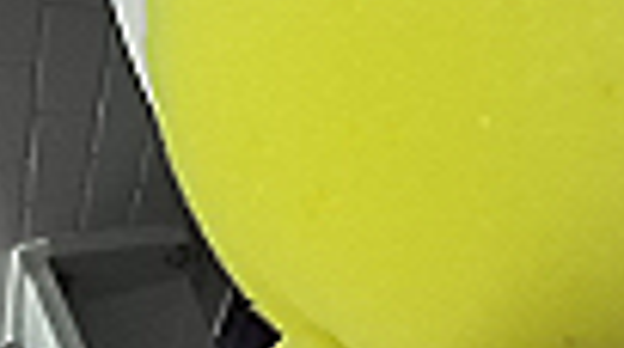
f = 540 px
The camera's distance to the spot at pixel (198, 290) comes out to 1139mm.
The z-distance from the camera to the spot at pixel (156, 167) is 916mm.
In terms of distance to the camera, between the spot at pixel (174, 283) and the spot at pixel (33, 88) the larger belongs to the spot at pixel (174, 283).
Depth-wise, of the spot at pixel (39, 45) and the spot at pixel (94, 302), the nearer is the spot at pixel (39, 45).
The z-distance from the camera to the spot at pixel (58, 3) is 652mm.
The direct distance between the spot at pixel (39, 45) and the spot at pixel (94, 302) works out to 497mm.
The spot at pixel (33, 88) lies at a distance from the spot at pixel (174, 283) of about 486mm.
